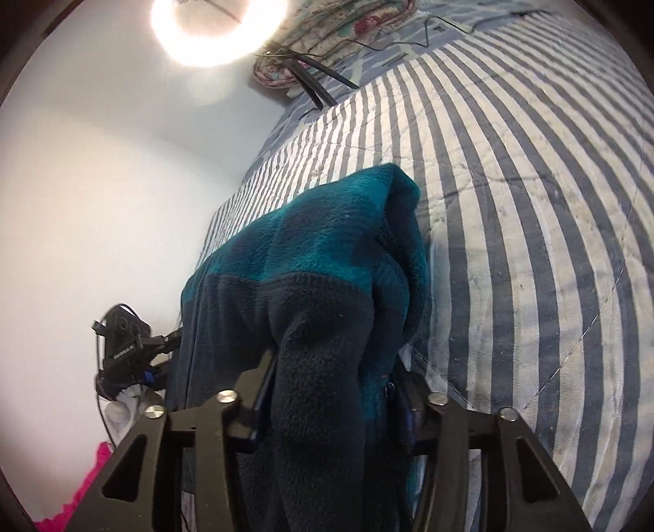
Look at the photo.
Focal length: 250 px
closer one (the point at (247, 72), the point at (350, 388)) - the point at (350, 388)
closer one (the point at (409, 404), the point at (404, 127)) - the point at (409, 404)
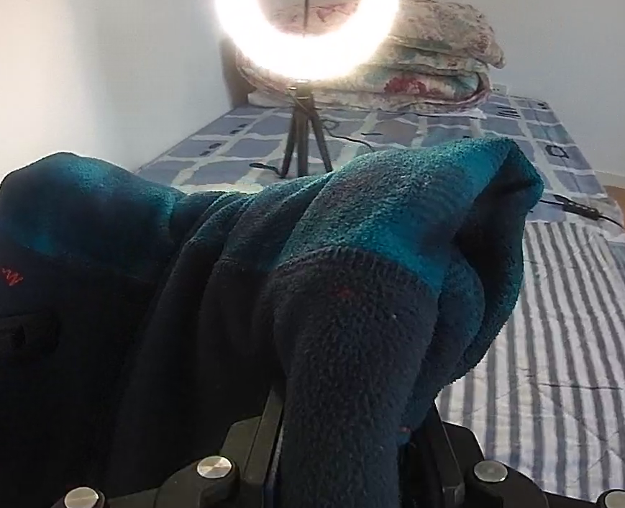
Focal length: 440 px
closer one (the point at (119, 54), the point at (318, 410)) - the point at (318, 410)
closer one (the point at (587, 105), the point at (7, 250)) - the point at (7, 250)
